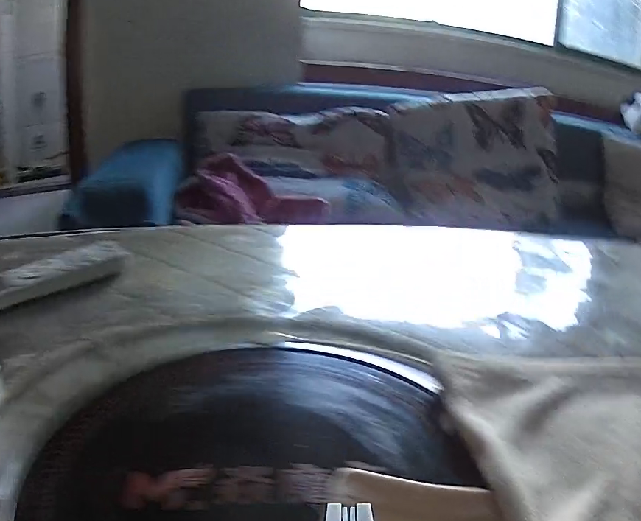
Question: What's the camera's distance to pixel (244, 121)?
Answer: about 1.70 m

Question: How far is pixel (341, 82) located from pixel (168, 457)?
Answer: about 2.05 m

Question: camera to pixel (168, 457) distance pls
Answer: about 0.23 m

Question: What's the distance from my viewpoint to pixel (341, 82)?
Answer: about 2.12 m

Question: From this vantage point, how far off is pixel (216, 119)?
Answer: about 1.71 m

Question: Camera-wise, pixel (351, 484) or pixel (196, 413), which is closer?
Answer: pixel (351, 484)

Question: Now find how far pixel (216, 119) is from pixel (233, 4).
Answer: about 0.45 m

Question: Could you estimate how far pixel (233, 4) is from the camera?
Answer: about 1.76 m

